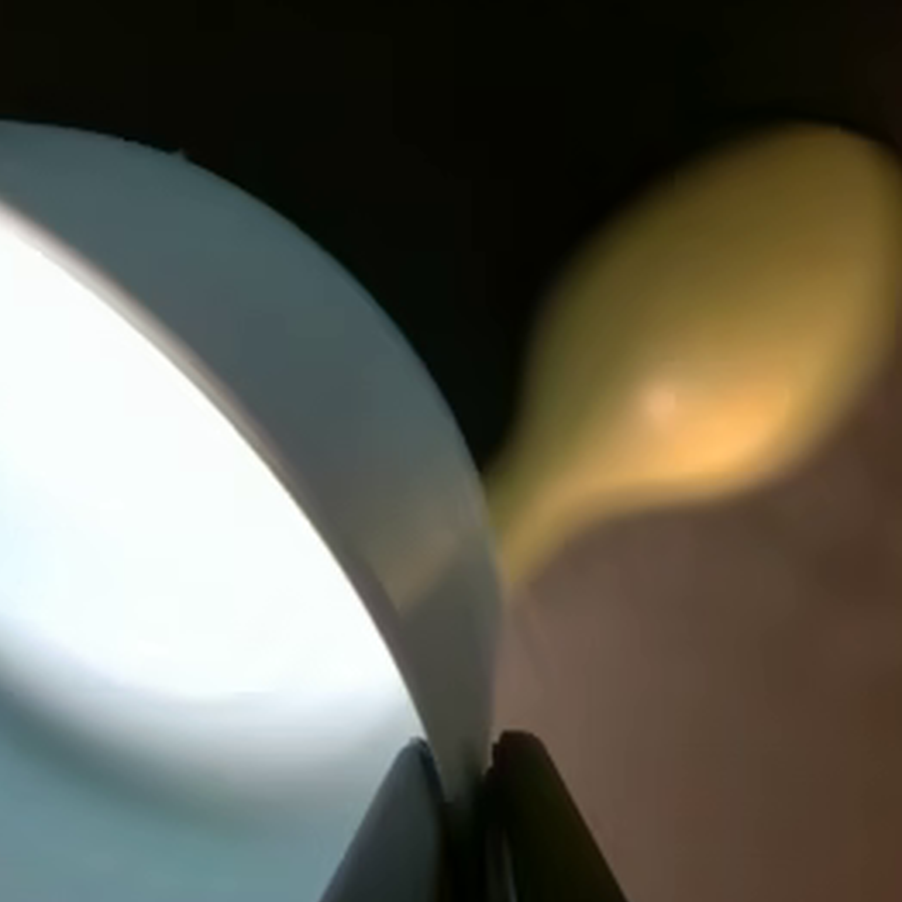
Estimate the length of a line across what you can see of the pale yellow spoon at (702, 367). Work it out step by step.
True span ~ 3.9 cm
Opposite edges: (633, 204), (751, 483)
Span in pixels = sqrt((751 - 633)**2 + (483 - 204)**2) = 303 px
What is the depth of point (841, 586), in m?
0.15
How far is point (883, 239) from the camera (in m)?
0.13
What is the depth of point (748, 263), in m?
0.13
